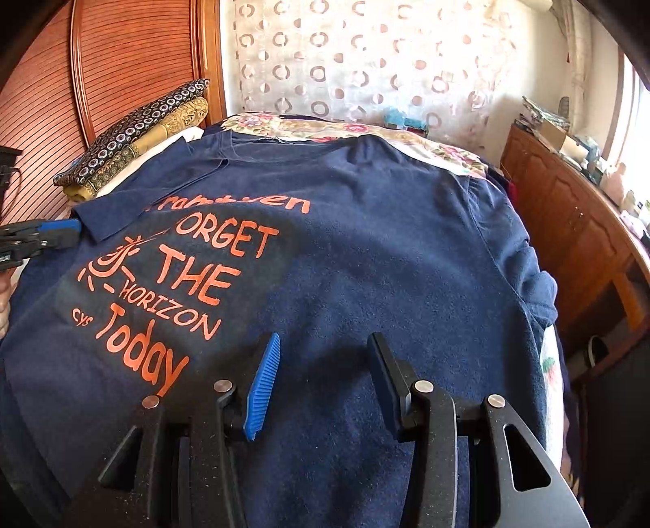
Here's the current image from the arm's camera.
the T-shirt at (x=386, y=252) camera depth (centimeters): 15.9
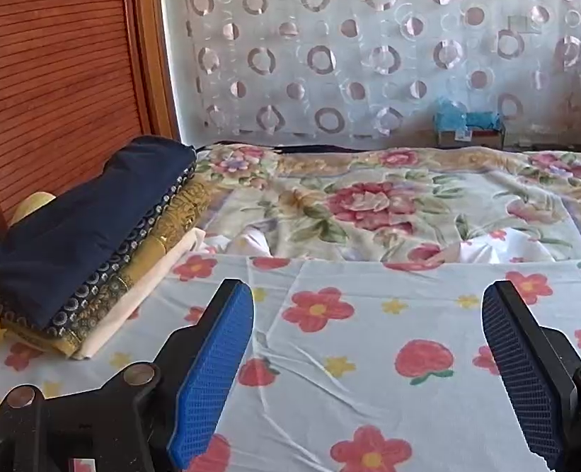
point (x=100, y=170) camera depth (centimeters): 123.5
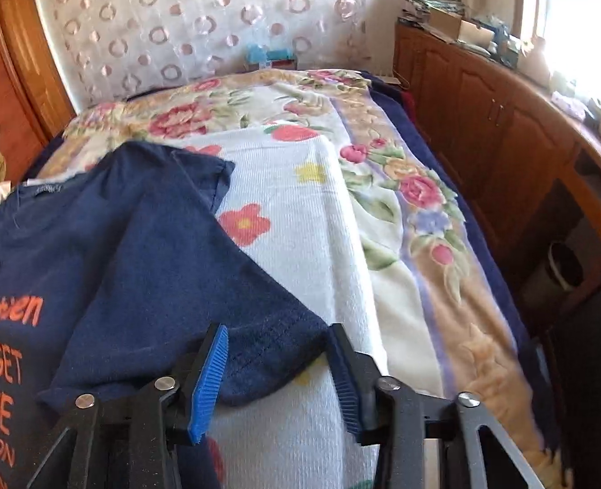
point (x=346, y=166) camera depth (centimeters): 52.0
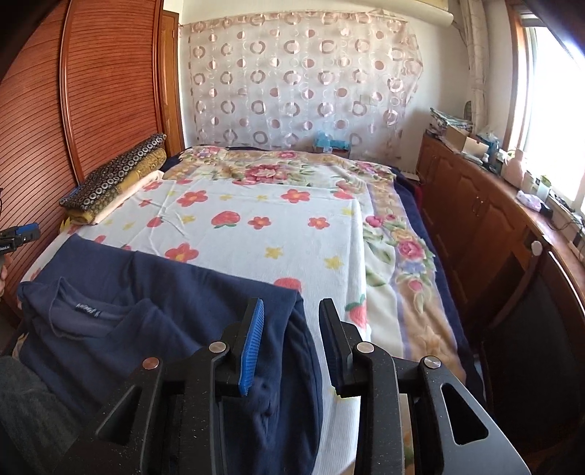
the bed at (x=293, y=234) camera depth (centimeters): 32.8
